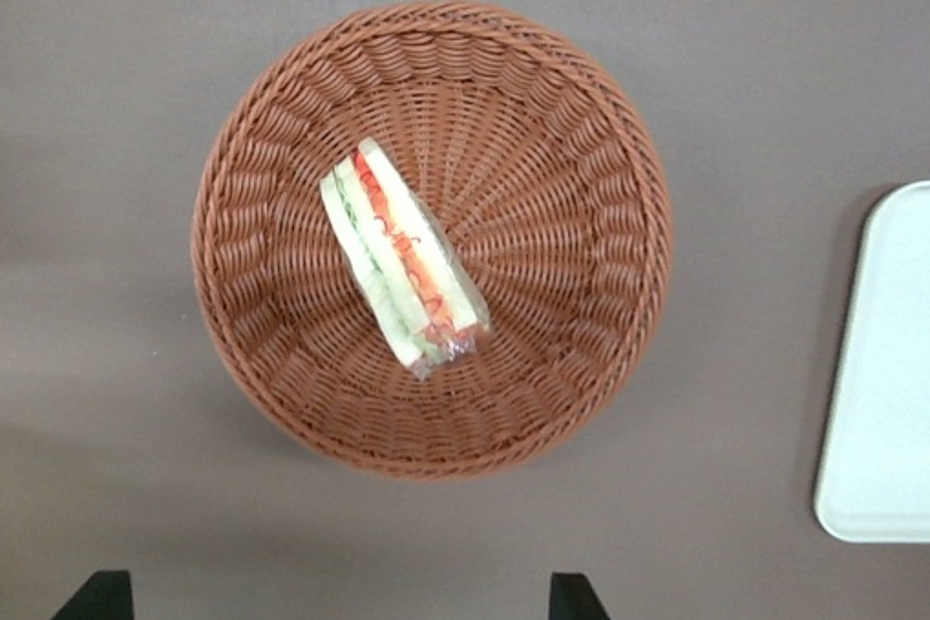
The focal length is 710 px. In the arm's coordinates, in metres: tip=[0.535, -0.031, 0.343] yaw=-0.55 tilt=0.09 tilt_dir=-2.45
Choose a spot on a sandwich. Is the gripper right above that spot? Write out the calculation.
Sandwich: pixel (399, 255)
Going straight down, the gripper lands at: (386, 350)
Offset right in the image ≈ 0.007 m
Offset up in the image ≈ 0.048 m
Image right, in the arm's axes = (cos(yaw), sin(yaw)) = (cos(-0.55), sin(-0.55)) = (0.853, -0.523)
Image up, in the arm's axes = (-sin(yaw), cos(yaw)) = (0.523, 0.853)
Move = offset right × image right + offset up × image up = 0.007 × (0.853, -0.523) + 0.048 × (0.523, 0.853) = (0.031, 0.037) m
New position = tip + move = (0.535, -0.031) + (0.031, 0.037) = (0.566, 0.006) m
Distance to move = √(0.031² + 0.037²) = 0.048 m
Lined up (within 0.02 m)? 0.048 ≥ 0.02, so no
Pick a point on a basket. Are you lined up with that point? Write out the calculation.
Basket: pixel (578, 383)
Going straight down, the gripper lands at: (386, 350)
Offset right in the image ≈ 0.122 m
Offset up in the image ≈ -0.044 m
Image right, in the arm's axes = (cos(yaw), sin(yaw)) = (cos(-0.55), sin(-0.55)) = (0.853, -0.523)
Image up, in the arm's axes = (-sin(yaw), cos(yaw)) = (0.523, 0.853)
Move = offset right × image right + offset up × image up = 0.122 × (0.853, -0.523) + (-0.044) × (0.523, 0.853) = (0.081, -0.101) m
New position = tip + move = (0.535, -0.031) + (0.081, -0.101) = (0.616, -0.132) m
Distance to move = √(0.081² + (-0.101)²) = 0.129 m
Lined up (within 0.02 m)? 0.129 ≥ 0.02, so no
